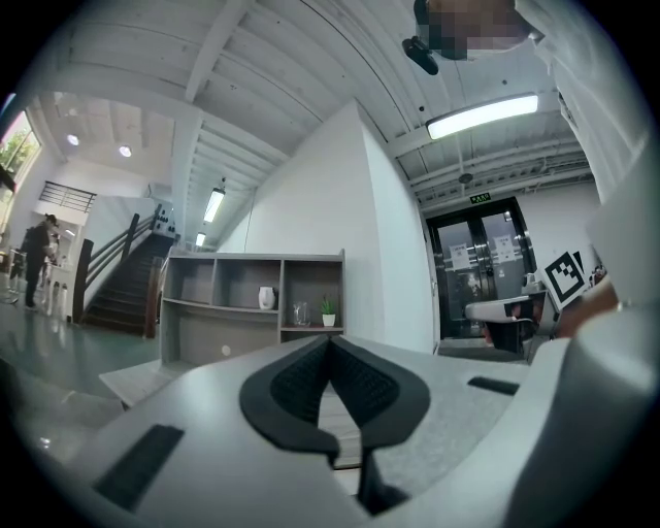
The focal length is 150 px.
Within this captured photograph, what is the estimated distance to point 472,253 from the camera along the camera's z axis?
2233mm

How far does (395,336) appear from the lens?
2.207ft

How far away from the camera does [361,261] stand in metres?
0.744

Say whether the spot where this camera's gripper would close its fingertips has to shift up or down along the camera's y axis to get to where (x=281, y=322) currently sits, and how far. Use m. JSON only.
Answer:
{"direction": "down", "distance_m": 0.192}

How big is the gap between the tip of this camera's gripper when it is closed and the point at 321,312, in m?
0.625

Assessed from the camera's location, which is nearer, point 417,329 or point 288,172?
point 417,329

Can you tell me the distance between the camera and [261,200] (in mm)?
2018

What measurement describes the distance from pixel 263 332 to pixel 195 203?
340.8cm

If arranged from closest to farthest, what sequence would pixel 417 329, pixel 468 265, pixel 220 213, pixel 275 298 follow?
pixel 275 298 → pixel 417 329 → pixel 468 265 → pixel 220 213

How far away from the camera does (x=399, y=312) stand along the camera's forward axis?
751mm

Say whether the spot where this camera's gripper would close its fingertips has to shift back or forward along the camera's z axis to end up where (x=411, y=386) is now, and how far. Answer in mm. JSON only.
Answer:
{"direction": "back", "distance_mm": 64}

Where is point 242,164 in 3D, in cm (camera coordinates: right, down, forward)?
(-121.9, -136.7, 185.9)

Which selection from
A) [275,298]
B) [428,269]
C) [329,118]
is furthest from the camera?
[428,269]

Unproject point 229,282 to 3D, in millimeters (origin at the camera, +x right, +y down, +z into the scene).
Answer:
(-496, 112, 702)

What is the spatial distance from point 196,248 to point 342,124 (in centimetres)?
532.2

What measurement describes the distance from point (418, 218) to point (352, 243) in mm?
1502

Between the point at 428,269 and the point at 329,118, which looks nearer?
the point at 329,118

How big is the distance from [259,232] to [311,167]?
996mm

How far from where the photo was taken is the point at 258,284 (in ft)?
2.347

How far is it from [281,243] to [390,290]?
0.999 meters

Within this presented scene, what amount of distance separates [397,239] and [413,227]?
65.4cm

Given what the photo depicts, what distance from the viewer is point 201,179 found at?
199.0 centimetres

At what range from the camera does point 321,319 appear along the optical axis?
2.273 feet

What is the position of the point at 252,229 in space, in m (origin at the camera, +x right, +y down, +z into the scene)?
(-1.065, -0.427, 2.034)

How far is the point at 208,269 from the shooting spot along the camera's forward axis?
2.258 feet

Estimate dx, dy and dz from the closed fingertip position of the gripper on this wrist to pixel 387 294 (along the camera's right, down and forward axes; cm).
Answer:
(25.6, 10.2, 55.1)

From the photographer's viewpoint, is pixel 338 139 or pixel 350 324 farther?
pixel 338 139
